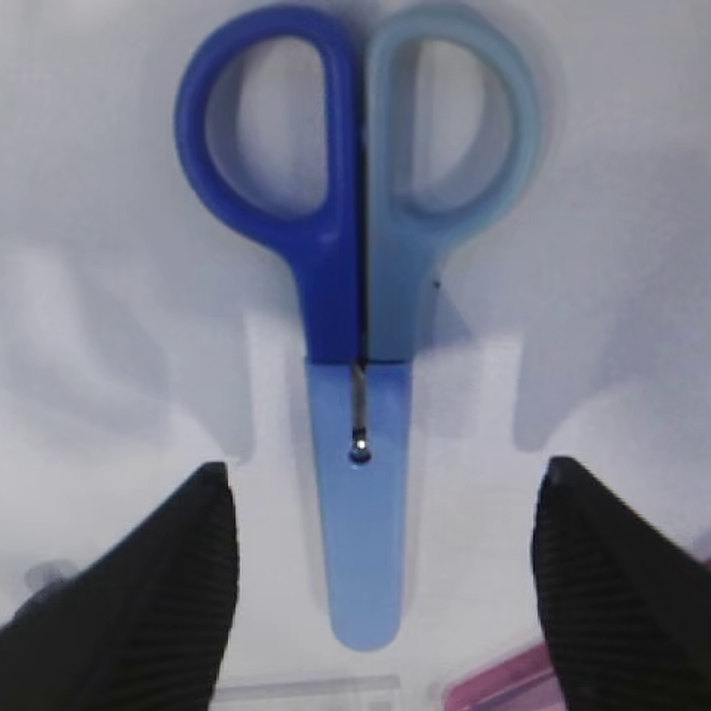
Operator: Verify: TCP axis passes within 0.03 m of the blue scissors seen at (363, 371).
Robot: Yes.
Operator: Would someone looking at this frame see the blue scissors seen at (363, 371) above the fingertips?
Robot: Yes.
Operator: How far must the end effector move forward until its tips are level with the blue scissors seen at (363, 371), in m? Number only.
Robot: 0.008
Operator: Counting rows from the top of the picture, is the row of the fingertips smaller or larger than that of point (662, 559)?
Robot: Smaller.
